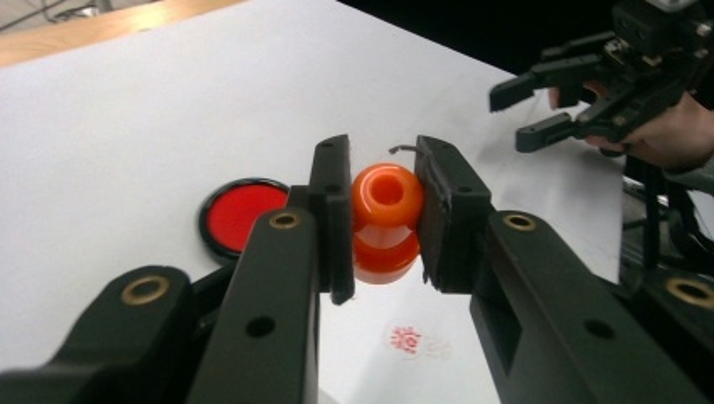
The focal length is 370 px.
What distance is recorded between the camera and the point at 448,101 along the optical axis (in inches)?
15.63

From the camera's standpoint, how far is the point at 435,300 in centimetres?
22.5

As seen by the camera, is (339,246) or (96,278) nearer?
(339,246)

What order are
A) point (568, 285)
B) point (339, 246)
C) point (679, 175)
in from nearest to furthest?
point (568, 285) → point (339, 246) → point (679, 175)

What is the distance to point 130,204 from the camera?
232mm

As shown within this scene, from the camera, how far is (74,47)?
369 millimetres

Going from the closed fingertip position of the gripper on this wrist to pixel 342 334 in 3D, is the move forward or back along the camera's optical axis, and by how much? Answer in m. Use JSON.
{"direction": "forward", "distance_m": 0.092}

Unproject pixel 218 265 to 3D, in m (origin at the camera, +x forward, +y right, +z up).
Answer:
(0.215, -0.082, -0.037)

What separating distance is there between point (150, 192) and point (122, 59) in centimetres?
18.1

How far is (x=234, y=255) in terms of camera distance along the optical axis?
0.206 metres

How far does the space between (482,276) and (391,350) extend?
13.5cm

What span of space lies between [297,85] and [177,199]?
0.179 m

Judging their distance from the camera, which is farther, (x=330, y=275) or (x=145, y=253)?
(x=145, y=253)

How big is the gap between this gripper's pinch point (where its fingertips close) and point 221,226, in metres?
0.142

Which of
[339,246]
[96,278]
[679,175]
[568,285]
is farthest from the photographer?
[679,175]

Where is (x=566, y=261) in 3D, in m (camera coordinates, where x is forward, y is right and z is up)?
(0.064, 0.037, -0.010)

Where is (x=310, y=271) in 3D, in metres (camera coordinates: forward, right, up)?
(0.062, -0.008, -0.012)

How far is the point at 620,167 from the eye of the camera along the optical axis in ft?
1.217

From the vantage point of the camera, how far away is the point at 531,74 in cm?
30.9

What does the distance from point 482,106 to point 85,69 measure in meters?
0.387

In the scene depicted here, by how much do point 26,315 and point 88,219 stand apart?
2.43 inches

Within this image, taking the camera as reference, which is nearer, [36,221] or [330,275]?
[330,275]

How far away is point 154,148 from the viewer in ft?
0.883

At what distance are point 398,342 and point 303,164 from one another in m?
0.152

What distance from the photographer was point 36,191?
8.90 inches

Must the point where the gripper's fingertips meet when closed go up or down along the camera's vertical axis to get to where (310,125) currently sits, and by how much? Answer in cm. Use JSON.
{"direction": "up", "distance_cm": 6.4}

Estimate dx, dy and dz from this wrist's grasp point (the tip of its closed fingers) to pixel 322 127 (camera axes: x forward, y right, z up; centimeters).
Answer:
(21.7, -3.6, 6.2)
